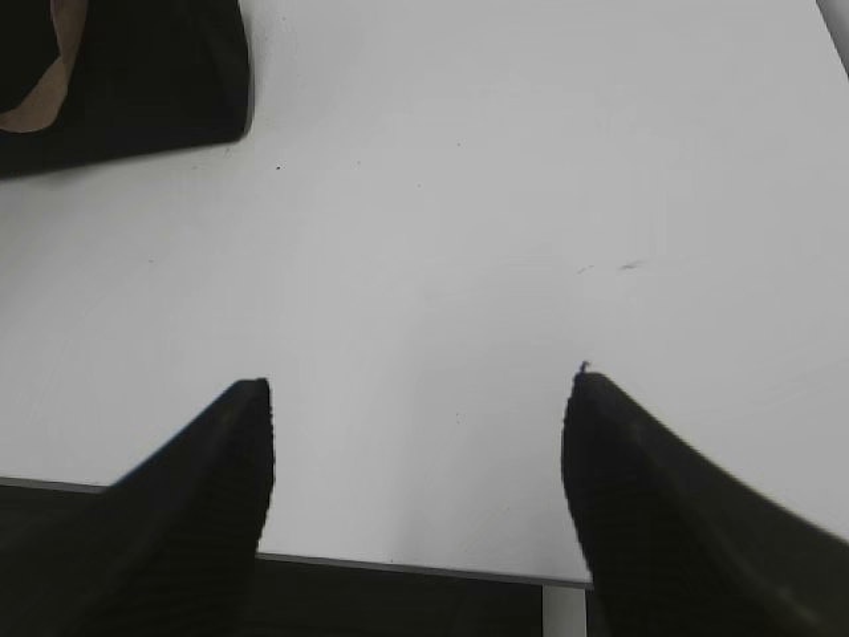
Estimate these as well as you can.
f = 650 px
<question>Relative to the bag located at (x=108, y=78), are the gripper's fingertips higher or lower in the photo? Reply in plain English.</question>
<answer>In the photo, the gripper's fingertips appear lower than the bag located at (x=108, y=78).</answer>
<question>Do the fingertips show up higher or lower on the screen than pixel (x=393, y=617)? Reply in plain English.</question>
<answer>The fingertips are higher in the photo.</answer>
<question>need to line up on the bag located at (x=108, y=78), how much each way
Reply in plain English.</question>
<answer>Correction is 7.1 in to the left and 1.1 in up.</answer>
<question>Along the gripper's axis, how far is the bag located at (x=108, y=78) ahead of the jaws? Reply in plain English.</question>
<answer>Around 12.5 in forward.</answer>
